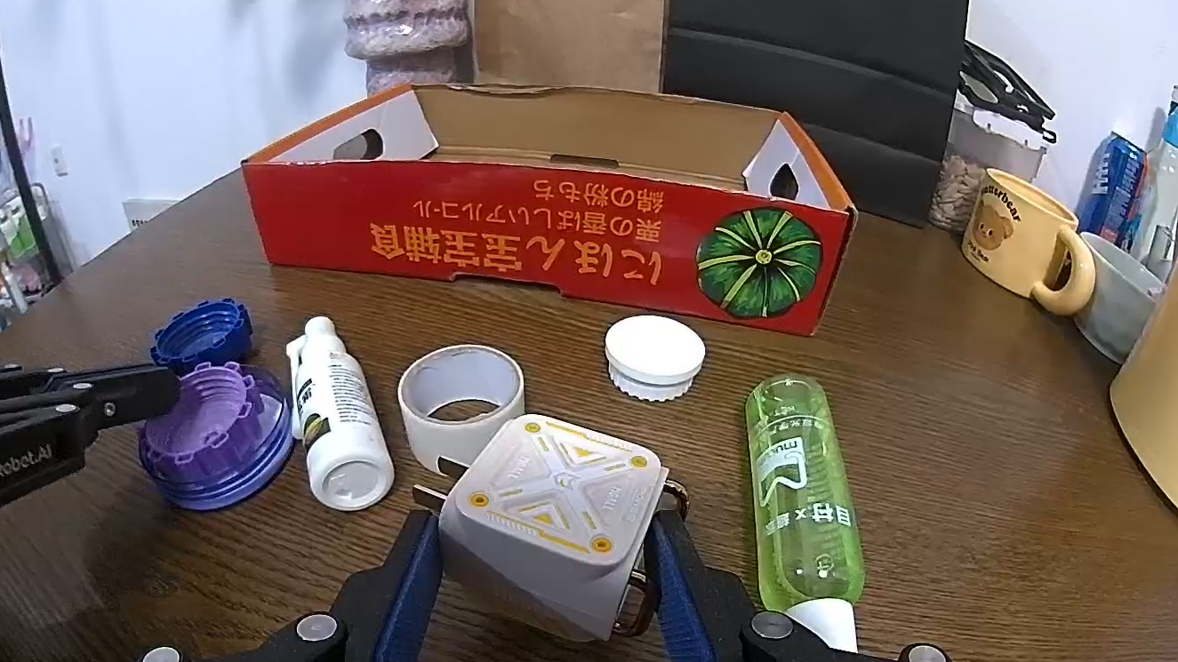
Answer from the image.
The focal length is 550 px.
**Does the white plug adapter measure less than 90 millimeters from side to side?
A: No
B: Yes**
B

**The red cardboard box at (598, 195) is how far from the white cap at (653, 355)?
A: 76 millimeters
B: 114 millimeters**
A

**For this photo, is the green bottle or the white cap at (653, 355) closer to the camera?
A: the white cap
B: the green bottle**
B

**Would you mind estimating how wide the white cap at (653, 355) is?
A: 65 millimeters
B: 15 millimeters
C: 40 millimeters
D: 24 millimeters**
C

**I'm wondering how far the white plug adapter at (544, 523) is from the green bottle at (806, 523).
A: 78 millimeters
B: 51 millimeters**
A

